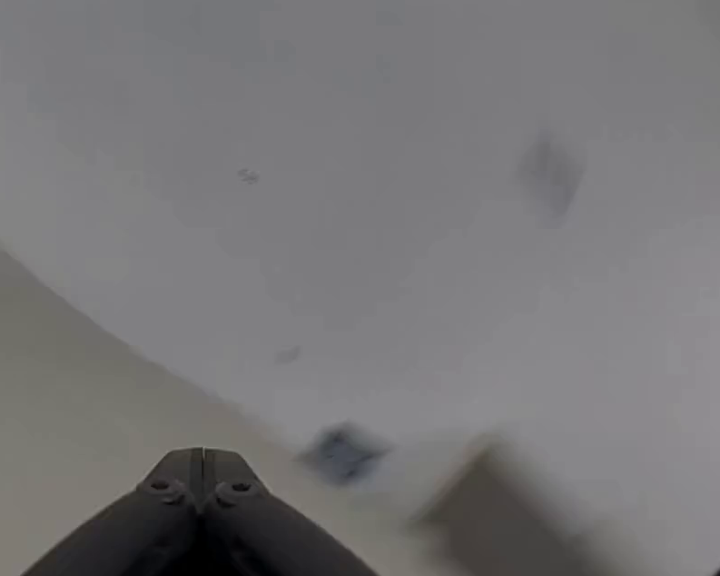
the spot at (281,382) distance from lens	124.6 cm.
measured distance the spot at (138,401) to the spot at (472,348)	89.7 cm.
depth excess of the spot at (251,73) over the spot at (138,401)	29.9 cm.
depth at the spot at (269,298)	119.9 cm.
